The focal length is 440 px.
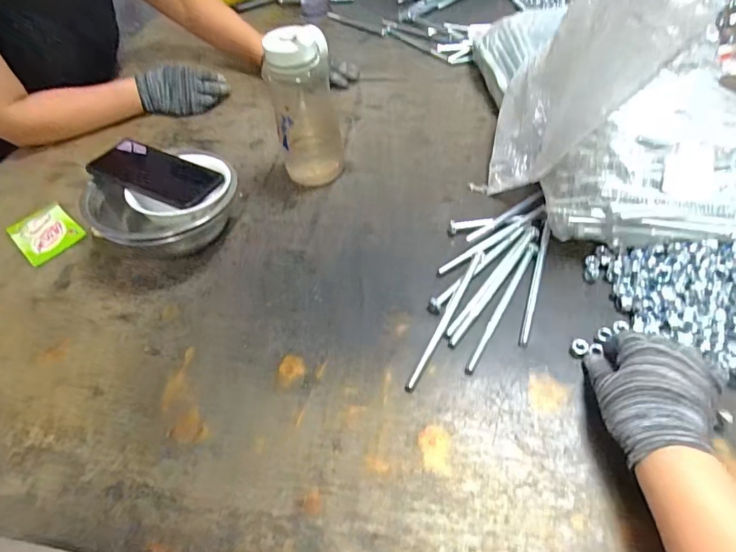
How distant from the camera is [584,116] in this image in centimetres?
49.8

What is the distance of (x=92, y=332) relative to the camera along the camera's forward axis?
0.52 m

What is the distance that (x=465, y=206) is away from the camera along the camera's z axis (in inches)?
24.20

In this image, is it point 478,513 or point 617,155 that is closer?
point 478,513

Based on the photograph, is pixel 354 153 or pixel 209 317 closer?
pixel 209 317

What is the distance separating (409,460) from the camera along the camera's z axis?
404 mm

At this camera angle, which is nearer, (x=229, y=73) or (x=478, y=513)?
(x=478, y=513)

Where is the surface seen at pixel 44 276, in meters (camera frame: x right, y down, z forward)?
(-0.441, 0.000, 0.595)

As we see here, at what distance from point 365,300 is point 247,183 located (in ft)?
0.99

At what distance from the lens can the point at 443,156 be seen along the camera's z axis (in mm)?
691

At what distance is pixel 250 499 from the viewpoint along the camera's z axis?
1.305 ft

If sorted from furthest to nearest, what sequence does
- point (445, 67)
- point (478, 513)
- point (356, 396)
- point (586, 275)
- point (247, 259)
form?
point (445, 67)
point (247, 259)
point (586, 275)
point (356, 396)
point (478, 513)

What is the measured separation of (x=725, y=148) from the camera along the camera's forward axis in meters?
0.48

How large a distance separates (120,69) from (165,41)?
4.91 inches

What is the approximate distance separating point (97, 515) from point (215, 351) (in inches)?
7.12

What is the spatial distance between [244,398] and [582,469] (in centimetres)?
33.1

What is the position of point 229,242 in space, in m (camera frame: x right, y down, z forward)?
(-0.193, -0.046, 0.607)

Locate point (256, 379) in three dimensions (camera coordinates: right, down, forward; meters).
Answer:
(-0.121, 0.112, 0.472)

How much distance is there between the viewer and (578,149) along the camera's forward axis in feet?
1.71

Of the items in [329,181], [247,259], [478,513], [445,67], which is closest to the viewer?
[478,513]

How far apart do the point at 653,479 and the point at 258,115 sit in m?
0.77

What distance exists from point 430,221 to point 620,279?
24.2 cm

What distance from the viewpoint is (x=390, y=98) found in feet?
2.65
